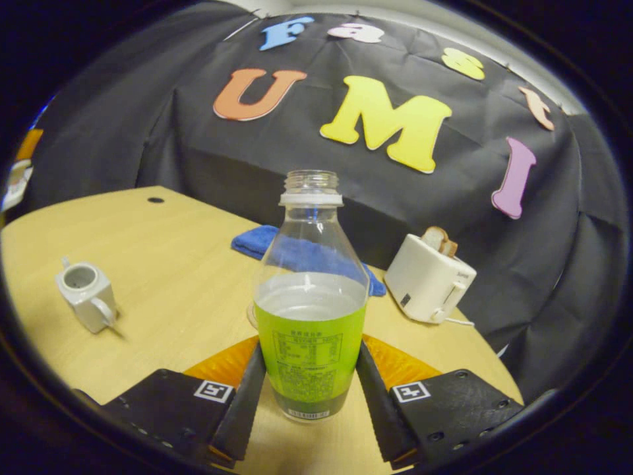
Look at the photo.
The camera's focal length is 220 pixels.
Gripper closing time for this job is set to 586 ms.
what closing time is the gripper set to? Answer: 586 ms
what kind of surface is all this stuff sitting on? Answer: It's on a light wood-look tabletop.
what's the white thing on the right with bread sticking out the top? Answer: a toaster
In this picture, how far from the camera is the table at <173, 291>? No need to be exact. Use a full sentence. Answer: The table at <173, 291> has a depth from the camera of 232 millimetres.
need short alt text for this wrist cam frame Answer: Gripper holding an uncapped bottle
